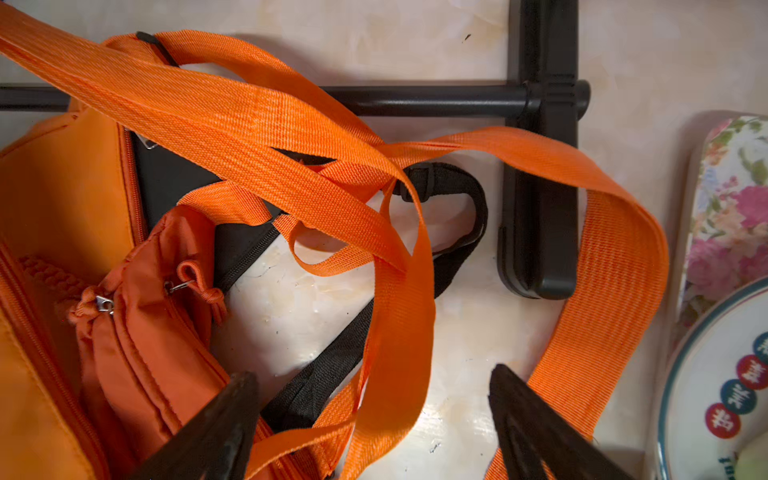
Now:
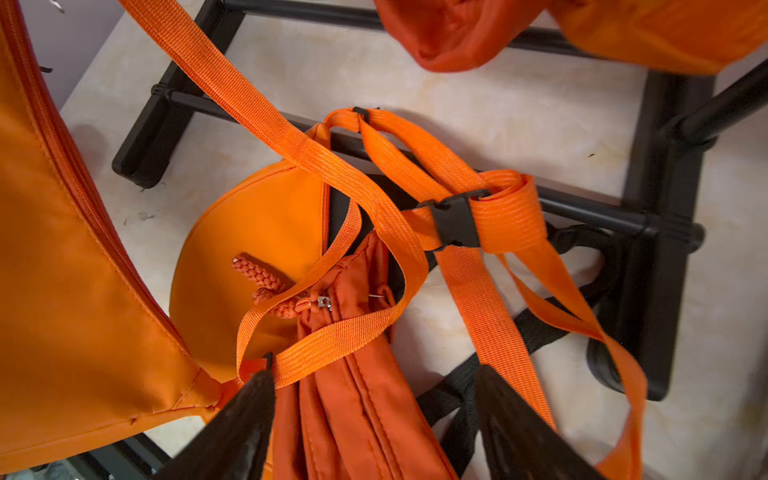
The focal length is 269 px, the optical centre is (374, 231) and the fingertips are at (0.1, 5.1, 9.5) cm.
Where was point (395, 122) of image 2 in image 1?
[213, 45]
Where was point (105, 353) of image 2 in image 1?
out of view
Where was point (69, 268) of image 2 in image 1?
out of view
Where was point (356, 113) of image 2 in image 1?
[142, 42]
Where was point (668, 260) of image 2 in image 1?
[556, 135]
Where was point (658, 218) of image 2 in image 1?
[539, 86]
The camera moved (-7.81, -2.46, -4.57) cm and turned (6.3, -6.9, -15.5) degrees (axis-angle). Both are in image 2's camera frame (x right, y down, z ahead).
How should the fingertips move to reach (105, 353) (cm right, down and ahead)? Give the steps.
Same point in image 1: out of view, so can't triangulate
Estimated depth ~ 16.6 cm
Right of the camera ~ -16.6 cm
Down from the camera ~ 7.1 cm
From the fingertips = (right, down, depth) - fingertips = (-16.6, 7.1, 16.6) - (0.1, 5.1, 9.5) = (-16.7, 2.0, 7.1) cm
Is that point where the fingertips would close? no
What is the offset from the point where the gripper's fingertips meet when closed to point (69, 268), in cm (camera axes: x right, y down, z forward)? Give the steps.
Same point in image 1: out of view, so can't triangulate
Estimated depth ~ 15.4 cm
Right of the camera = (x - centre x) * depth / focal length = (69 - 374) * 15.4 / 269 = -17.5 cm
Down from the camera = (y - centre y) * depth / focal length = (268 - 231) * 15.4 / 269 = 2.1 cm
From the fingertips = (right, down, depth) - fingertips = (-17.5, 2.1, 15.4) - (0.1, 5.1, 9.5) = (-17.6, -3.0, 5.9) cm
Is that point where the fingertips would close? no
